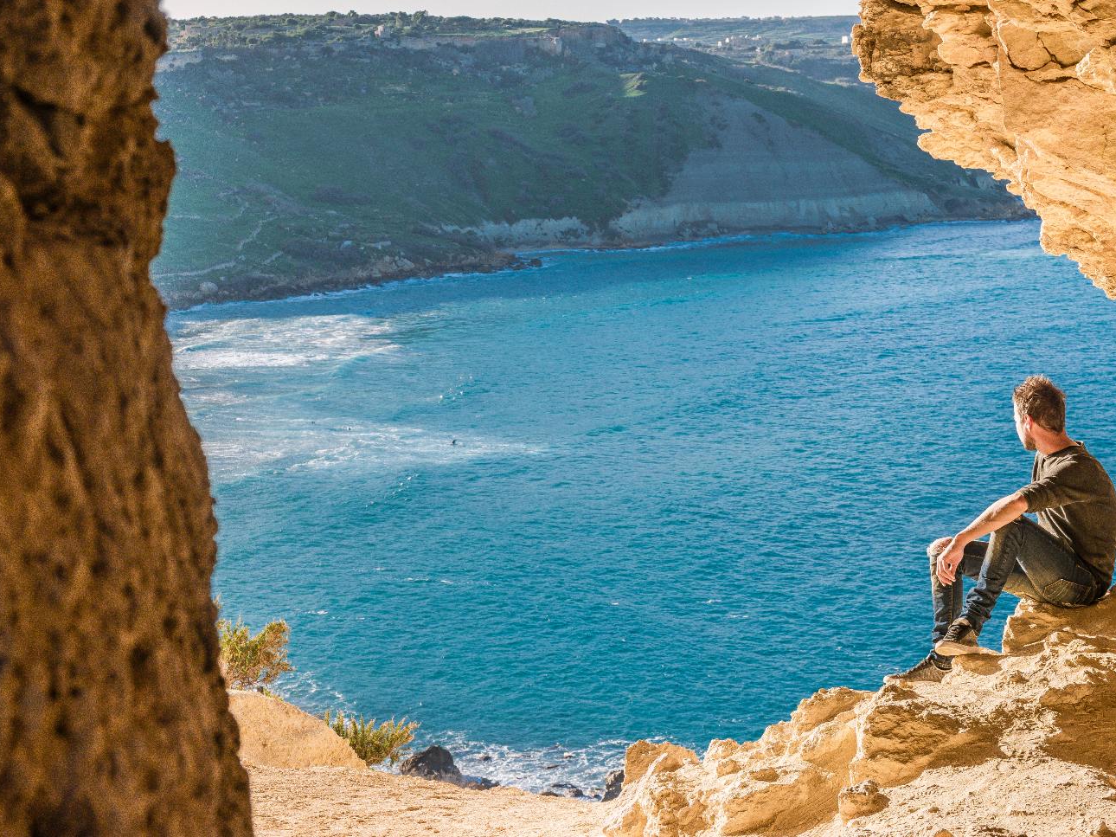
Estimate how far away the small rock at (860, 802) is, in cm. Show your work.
Edges: (838, 814), (888, 796)
Actual span ~ 24.9 cm
Span in the image = sqrt((888 - 838)**2 + (814 - 796)**2) = 53 px
Focal length ~ 1230 px
Distance from the camera = focal length * actual span / span in the image = 1230 * 24.9 / 53 = 577.9 cm
